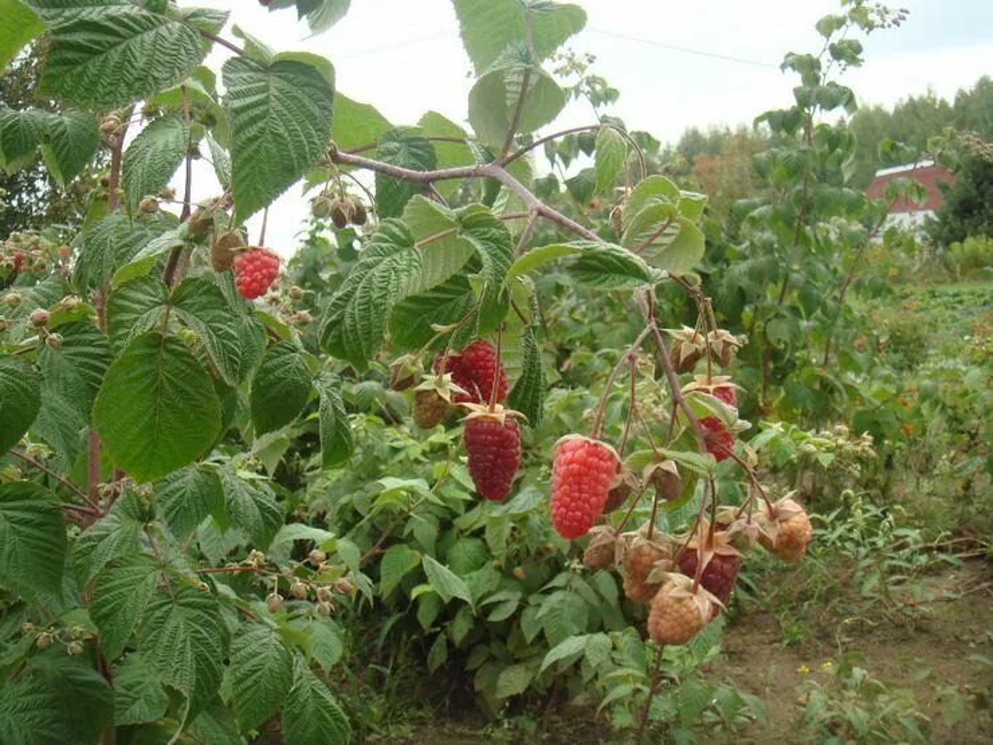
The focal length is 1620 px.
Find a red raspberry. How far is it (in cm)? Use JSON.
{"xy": [580, 483], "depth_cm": 48.7}
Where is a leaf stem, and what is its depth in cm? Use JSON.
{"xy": [59, 479], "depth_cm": 67.3}
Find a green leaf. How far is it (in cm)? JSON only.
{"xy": [274, 126], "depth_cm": 45.9}
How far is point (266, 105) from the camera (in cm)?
46.1
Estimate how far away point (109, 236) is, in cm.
55.1
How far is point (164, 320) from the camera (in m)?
0.496
